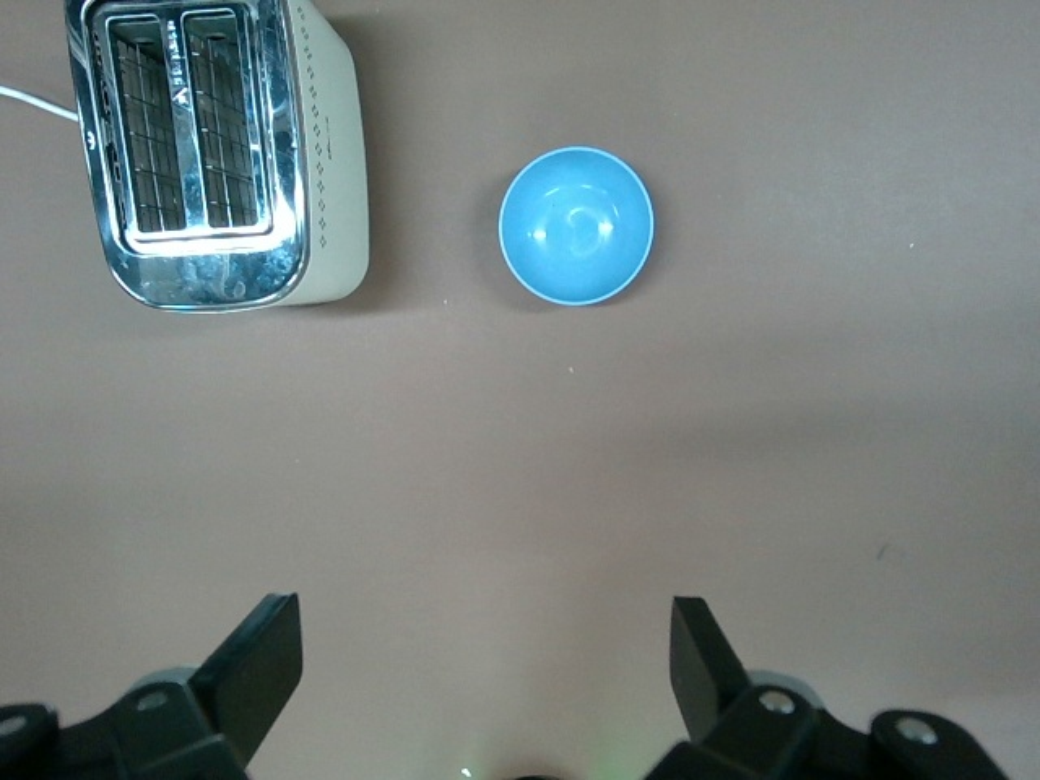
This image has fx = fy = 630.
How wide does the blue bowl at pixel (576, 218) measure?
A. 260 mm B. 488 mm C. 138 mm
C
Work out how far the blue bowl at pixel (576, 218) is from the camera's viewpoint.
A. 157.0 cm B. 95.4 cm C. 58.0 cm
C
